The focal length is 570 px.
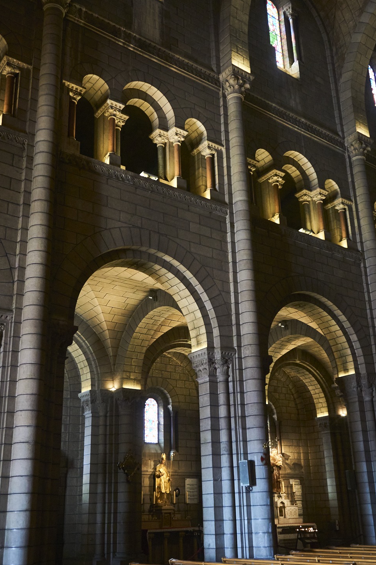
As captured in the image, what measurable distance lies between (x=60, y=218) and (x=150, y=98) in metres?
4.94

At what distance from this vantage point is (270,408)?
24365 mm

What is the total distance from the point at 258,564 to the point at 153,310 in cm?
975

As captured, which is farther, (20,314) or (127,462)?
(127,462)

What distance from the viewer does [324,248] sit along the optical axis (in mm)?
16901

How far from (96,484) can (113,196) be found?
330 inches

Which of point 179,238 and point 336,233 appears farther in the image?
point 336,233

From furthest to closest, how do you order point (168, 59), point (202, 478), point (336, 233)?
point (336, 233)
point (168, 59)
point (202, 478)

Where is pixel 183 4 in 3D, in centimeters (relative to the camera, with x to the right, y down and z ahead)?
(-13, -789, 1638)

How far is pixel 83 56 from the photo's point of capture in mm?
13291

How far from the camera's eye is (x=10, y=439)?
380 inches

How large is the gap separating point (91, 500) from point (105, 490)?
45 cm

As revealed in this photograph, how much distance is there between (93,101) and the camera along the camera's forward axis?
13.9 meters

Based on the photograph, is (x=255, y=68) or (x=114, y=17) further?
(x=255, y=68)

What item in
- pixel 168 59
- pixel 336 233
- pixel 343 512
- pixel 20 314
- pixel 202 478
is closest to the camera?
pixel 20 314

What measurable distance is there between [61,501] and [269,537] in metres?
8.11

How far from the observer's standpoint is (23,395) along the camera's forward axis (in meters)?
9.70

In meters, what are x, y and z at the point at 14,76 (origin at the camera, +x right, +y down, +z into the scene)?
(-3.65, -4.33, 12.13)

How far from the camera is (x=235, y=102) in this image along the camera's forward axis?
15680mm

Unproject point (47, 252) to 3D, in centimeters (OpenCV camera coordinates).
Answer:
(-262, -56, 1072)

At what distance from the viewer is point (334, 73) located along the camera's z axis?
20.3 meters

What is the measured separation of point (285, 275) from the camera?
1539 centimetres

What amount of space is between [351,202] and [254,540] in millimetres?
11008
